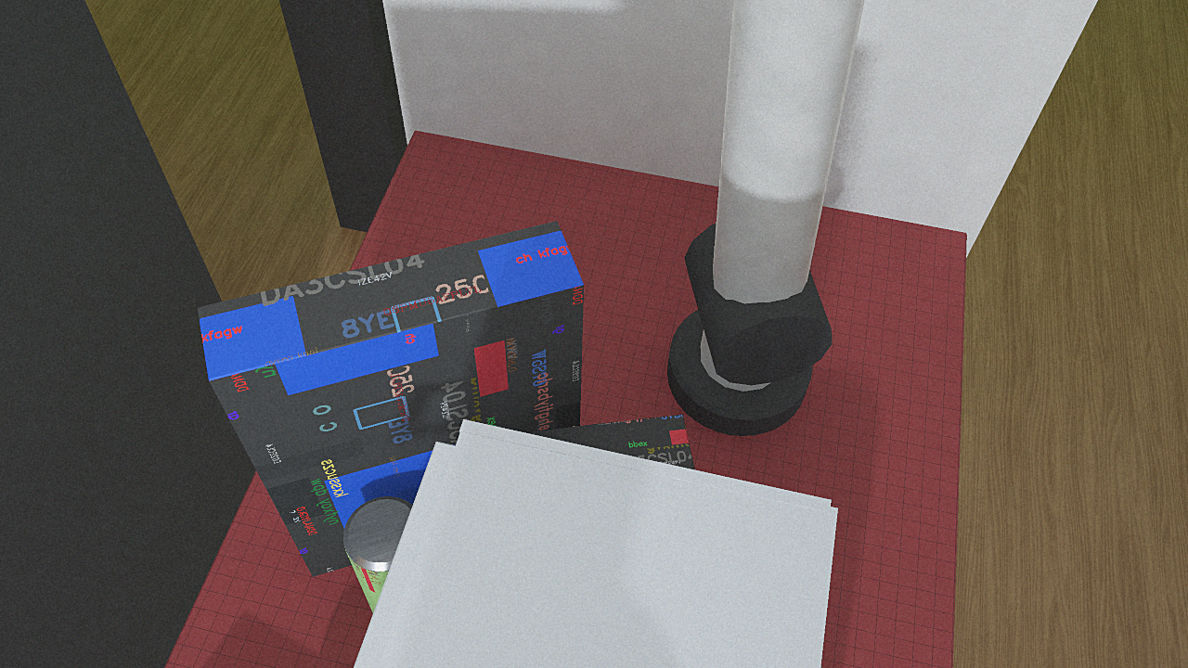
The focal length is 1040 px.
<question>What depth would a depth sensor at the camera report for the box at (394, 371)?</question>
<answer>About 616 millimetres from the camera.</answer>
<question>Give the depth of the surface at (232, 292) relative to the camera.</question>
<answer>2081 millimetres or so.</answer>
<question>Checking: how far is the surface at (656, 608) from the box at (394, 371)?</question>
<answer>Approximately 245 millimetres.</answer>
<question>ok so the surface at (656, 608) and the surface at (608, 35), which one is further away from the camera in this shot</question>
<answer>The farther one is the surface at (608, 35).</answer>
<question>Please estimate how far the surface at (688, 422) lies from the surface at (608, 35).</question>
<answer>Estimated: 349 millimetres.</answer>
